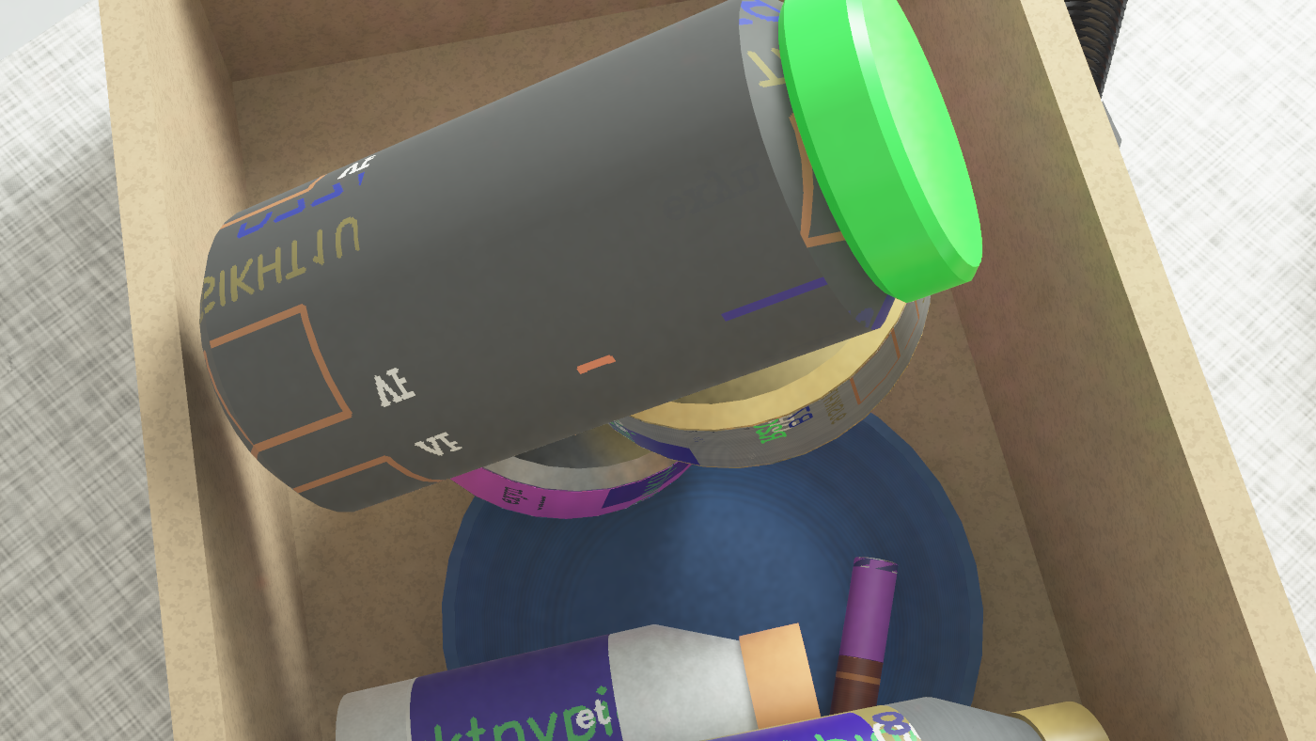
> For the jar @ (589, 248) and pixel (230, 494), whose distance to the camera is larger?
Pixel (230, 494), I'd say.
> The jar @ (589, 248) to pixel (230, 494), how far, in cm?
They're about 11.5 centimeters apart.
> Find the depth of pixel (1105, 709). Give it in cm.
41.4 centimeters from the camera.
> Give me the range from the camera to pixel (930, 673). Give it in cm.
The camera is 42.1 centimeters from pixel (930, 673).
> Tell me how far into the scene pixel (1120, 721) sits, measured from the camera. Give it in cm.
Roughly 40.5 centimeters.
